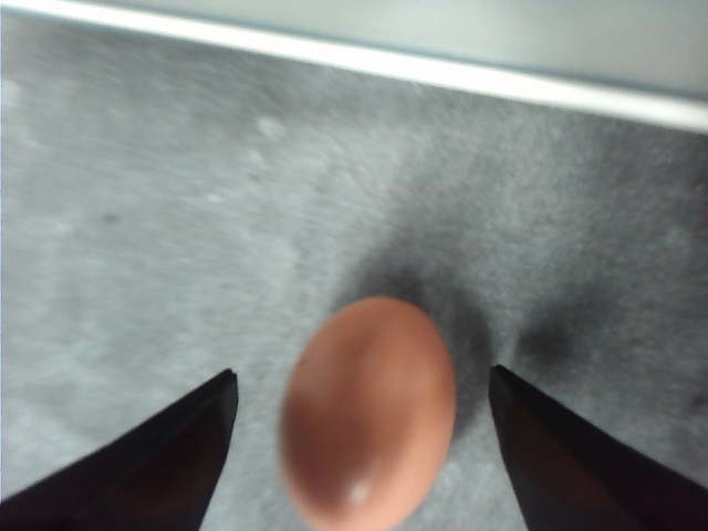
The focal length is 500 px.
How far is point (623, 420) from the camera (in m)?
0.129
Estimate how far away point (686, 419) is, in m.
0.125
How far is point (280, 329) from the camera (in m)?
0.160
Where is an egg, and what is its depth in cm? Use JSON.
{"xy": [367, 415], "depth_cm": 11.0}
